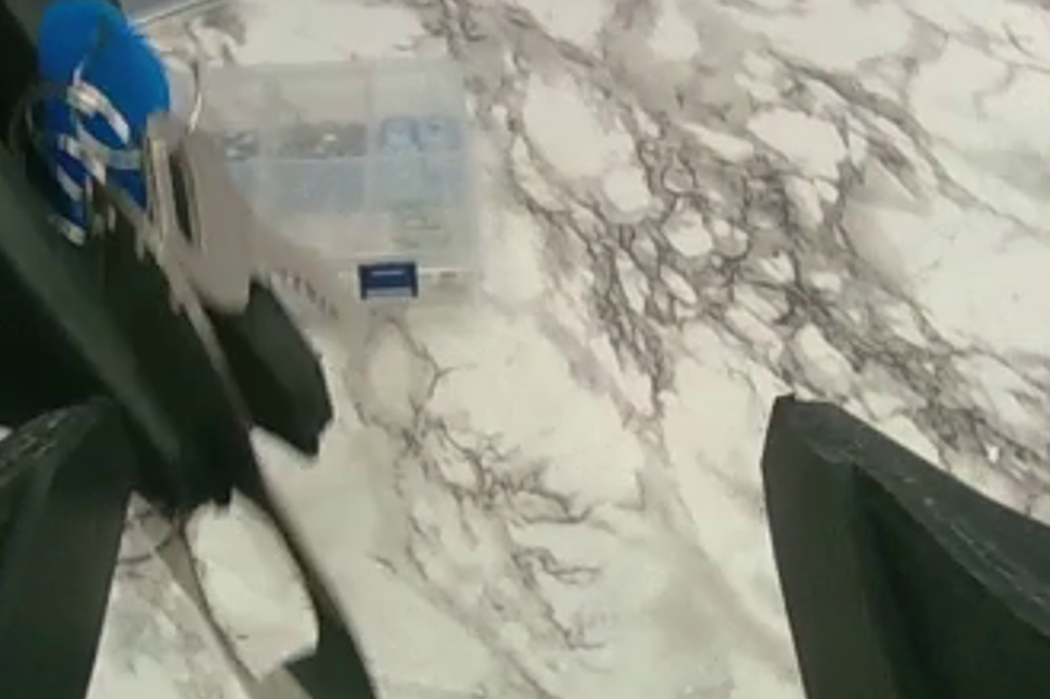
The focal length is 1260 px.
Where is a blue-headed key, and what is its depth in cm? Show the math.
Pixel: (90, 49)
Opposite edges: (43, 107), (168, 111)
Span in pixels = sqrt((168 - 43)**2 + (111 - 107)**2) = 125 px
True span ~ 1.6 cm
Depth = focal length * true span / span in pixels = 1260 * 1.6 / 125 = 16.1 cm
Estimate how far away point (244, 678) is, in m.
0.45
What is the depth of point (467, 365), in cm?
57.6
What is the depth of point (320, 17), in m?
0.73
